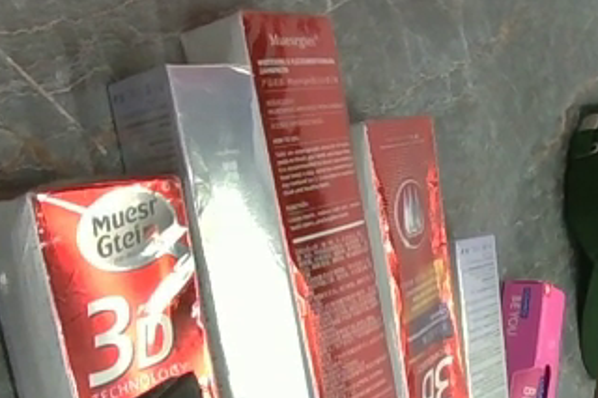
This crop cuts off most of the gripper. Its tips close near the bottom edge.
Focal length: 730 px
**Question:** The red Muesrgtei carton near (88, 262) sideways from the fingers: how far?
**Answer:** left: 3.9 inches

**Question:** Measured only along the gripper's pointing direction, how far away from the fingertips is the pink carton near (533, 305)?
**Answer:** approximately 9.6 inches

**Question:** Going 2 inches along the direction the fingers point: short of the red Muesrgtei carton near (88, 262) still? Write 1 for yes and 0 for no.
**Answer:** 1

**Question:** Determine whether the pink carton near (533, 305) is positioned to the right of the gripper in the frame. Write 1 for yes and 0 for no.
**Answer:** 1

